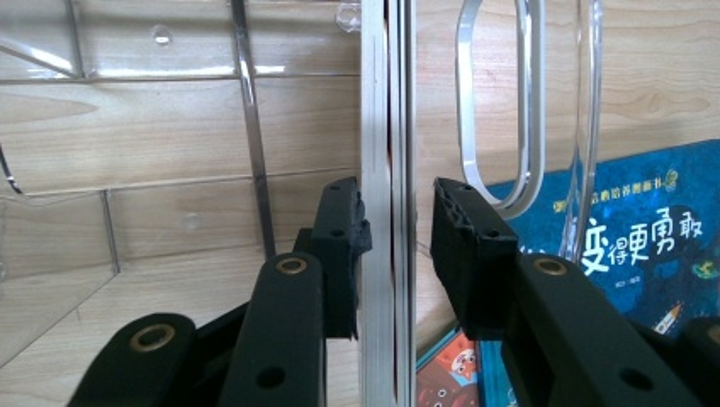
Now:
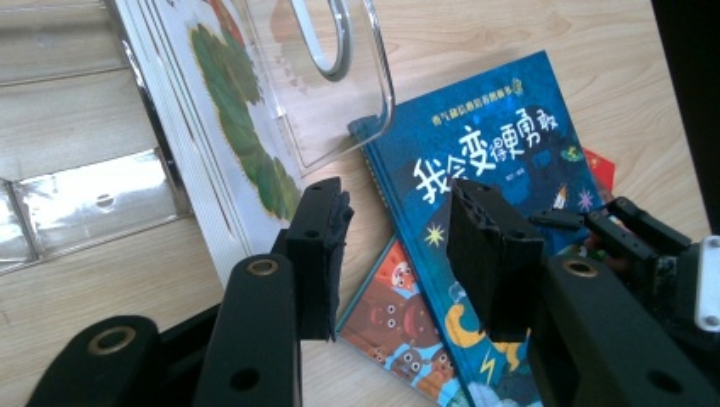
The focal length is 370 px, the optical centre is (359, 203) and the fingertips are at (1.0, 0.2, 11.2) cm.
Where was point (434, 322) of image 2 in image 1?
out of view
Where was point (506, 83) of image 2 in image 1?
[659, 175]
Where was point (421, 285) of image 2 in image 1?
[481, 377]
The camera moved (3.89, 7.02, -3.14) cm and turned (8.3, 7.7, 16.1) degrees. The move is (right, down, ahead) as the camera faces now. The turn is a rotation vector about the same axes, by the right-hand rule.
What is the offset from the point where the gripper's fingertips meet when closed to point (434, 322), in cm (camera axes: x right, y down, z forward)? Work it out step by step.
In image 1: out of view, so can't triangulate
Estimated depth ≈ 27.8 cm
Right of the camera = (x - centre x) · depth / focal length = (434 - 359) · 27.8 / 370 = 5.6 cm
Down from the camera = (y - centre y) · depth / focal length = (322 - 203) · 27.8 / 370 = 8.9 cm
Offset = (right, down, depth) - fingertips = (5.6, 8.9, 27.8) - (1.0, 0.2, 11.2) = (4.6, 8.7, 16.6) cm
Between the fingers? no
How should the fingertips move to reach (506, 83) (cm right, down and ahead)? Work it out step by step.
In image 1: (659, 175)
Lens distortion: small
Corrected for the turn = (659, 175) rotated by (-8.3, -7.7, -16.1) degrees = (571, 161)
Shift in y = 161 - 83 = 78 px
Pixels from centre = 161 - 203 = -42 px
Depth = (focal length · move down - pixels from centre · move ahead) / shift = (370 · 7.02 - (-42) · (-3.14)) / 78 = (2597.4 - 131.88) / 78 = 2465.52 / 78 = 31.6 cm
Right of the camera ≈ 12.7 cm
Down from the camera ≈ -10.4 cm
Offset = (right, down, depth) - fingertips = (12.7, -10.4, 31.6) - (1.0, 0.2, 11.2) = (11.7, -10.6, 20.4) cm
Between the fingers? no
